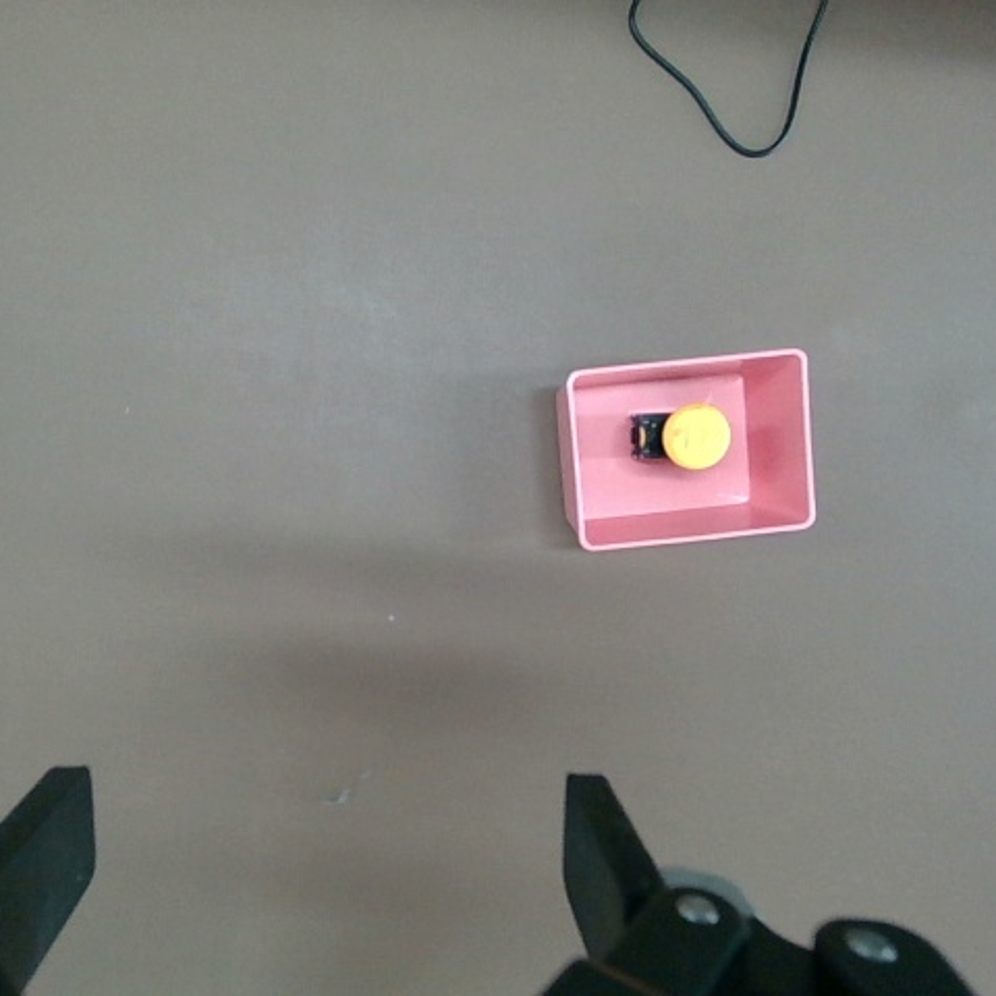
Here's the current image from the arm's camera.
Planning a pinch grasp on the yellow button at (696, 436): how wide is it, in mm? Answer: The yellow button at (696, 436): about 40 mm.
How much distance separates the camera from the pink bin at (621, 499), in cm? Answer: Its depth is about 55.0 cm.
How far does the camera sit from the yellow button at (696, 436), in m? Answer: 0.468 m.
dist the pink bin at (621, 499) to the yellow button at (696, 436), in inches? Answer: 3.6 in or so.
